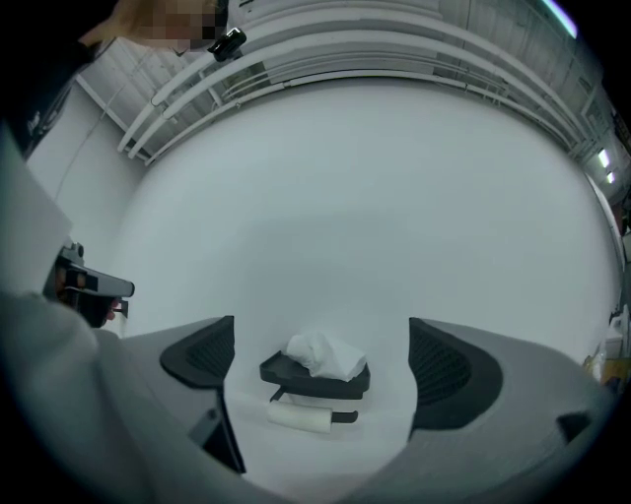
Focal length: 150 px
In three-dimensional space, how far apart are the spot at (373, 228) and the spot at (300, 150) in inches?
roughly 16in
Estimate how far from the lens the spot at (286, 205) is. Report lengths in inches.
roughly 16in
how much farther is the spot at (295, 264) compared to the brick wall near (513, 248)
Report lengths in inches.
I can't find the brick wall in this picture.
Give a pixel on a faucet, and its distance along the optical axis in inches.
I can't tell, because I don't see any faucet.
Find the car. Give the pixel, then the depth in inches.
I don't see the car anywhere in the frame.
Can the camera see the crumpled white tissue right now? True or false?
true
